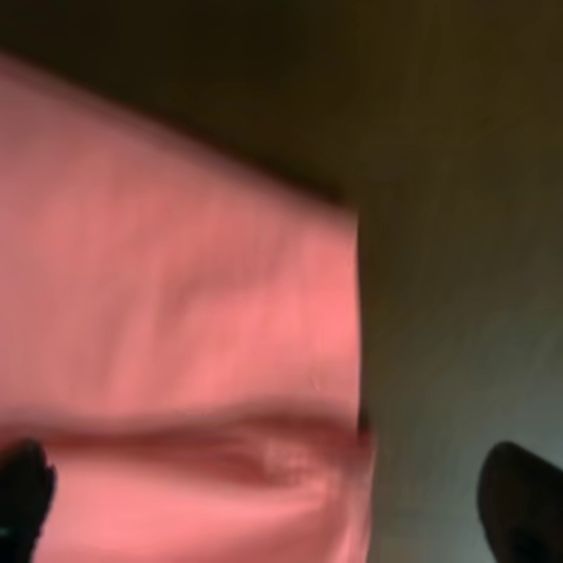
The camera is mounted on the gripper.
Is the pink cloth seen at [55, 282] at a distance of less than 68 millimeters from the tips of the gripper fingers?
no
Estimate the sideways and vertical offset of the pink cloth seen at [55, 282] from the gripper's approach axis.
left: 95 millimeters, then down: 25 millimeters
